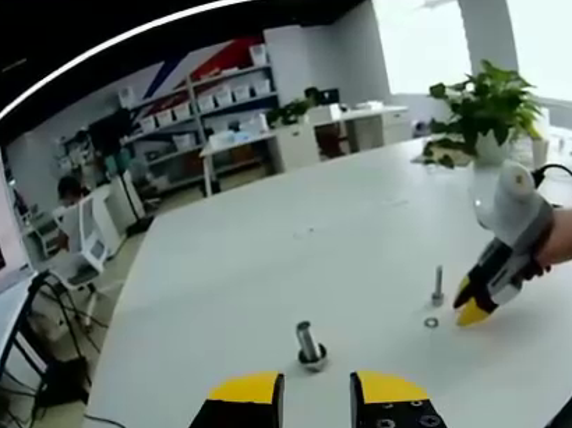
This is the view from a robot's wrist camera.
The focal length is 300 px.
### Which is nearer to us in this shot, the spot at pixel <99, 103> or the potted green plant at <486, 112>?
That's the potted green plant at <486, 112>.

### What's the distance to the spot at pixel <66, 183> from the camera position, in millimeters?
That's 1850 mm.

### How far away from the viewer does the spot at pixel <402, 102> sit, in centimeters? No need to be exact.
I'd estimate 381 cm.

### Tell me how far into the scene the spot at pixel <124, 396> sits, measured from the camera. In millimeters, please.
Roughly 327 mm.

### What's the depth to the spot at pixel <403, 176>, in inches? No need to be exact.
Roughly 34 in.

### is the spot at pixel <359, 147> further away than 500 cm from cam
no

